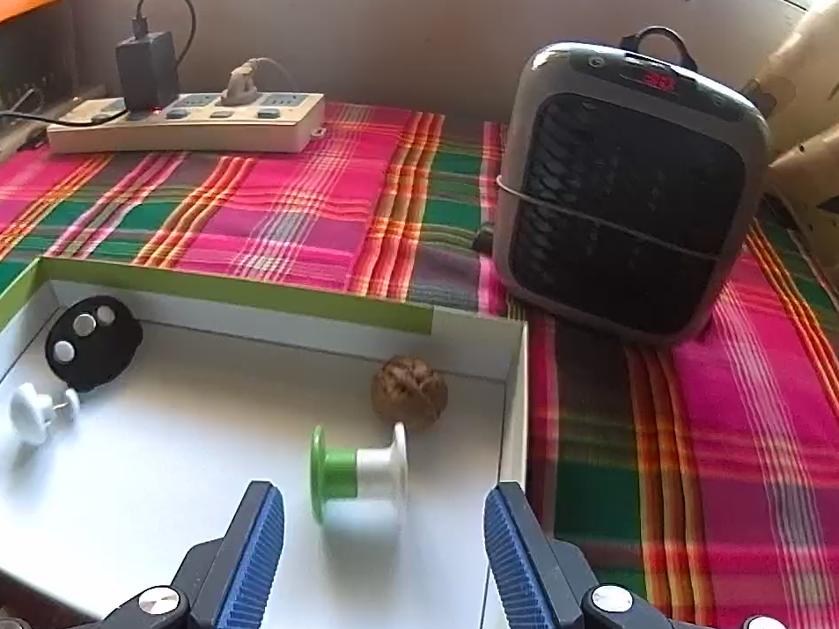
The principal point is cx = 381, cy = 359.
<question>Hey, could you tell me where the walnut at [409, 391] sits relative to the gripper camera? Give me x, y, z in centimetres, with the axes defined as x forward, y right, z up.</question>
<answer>(19.5, 1.1, -1.1)</answer>
